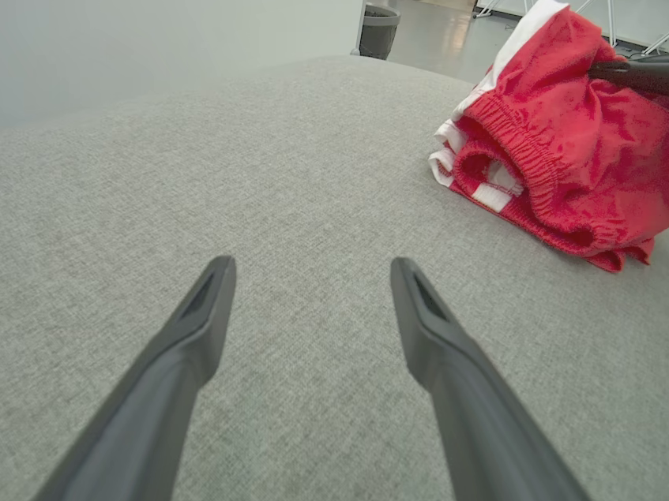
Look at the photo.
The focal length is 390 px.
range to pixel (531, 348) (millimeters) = 183
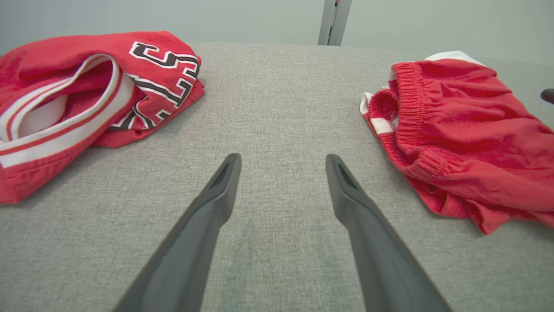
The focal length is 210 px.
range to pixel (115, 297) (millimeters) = 113
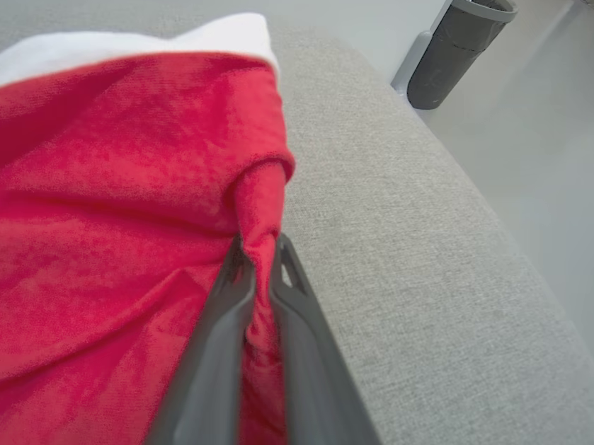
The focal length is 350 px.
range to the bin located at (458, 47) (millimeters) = 945
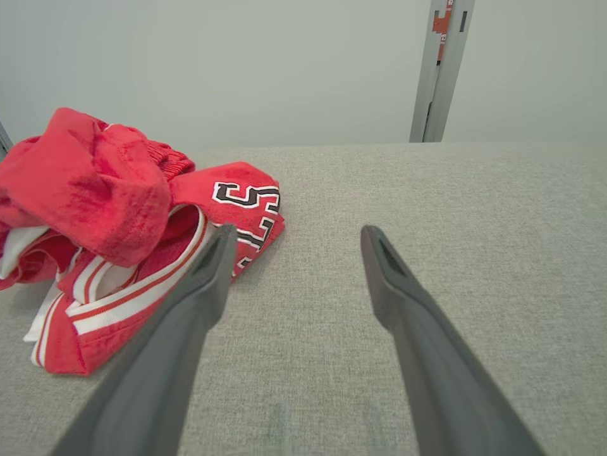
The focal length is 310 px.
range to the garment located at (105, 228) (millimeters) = 149
